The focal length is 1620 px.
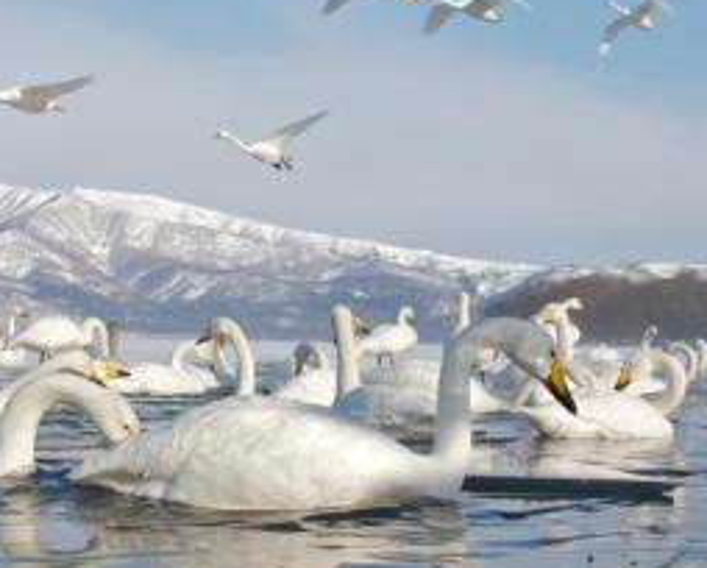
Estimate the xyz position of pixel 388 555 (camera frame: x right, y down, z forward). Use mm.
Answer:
(159, 1249, 7436)

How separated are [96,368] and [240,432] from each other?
3895 millimetres

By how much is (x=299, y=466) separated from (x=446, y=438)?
3.63 feet

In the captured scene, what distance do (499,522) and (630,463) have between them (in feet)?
14.4

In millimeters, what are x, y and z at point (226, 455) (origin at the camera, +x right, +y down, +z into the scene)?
(-711, 964, 9039)

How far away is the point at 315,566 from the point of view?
7.02 m

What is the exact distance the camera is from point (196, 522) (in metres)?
8.68

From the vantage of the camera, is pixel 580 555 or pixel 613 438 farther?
pixel 613 438

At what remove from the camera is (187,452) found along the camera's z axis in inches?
362

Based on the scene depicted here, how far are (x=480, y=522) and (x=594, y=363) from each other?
819 inches

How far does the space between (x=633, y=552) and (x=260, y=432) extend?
2315mm

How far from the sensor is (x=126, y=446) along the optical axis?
32.1 ft

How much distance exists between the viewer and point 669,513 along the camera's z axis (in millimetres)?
9620

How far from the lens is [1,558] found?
726 cm

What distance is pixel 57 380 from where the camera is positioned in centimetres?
1053

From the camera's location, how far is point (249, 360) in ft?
65.5

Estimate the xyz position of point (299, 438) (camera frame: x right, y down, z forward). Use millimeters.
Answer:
(-302, 859, 8954)

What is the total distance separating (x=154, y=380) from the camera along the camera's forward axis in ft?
81.1

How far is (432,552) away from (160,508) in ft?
7.77
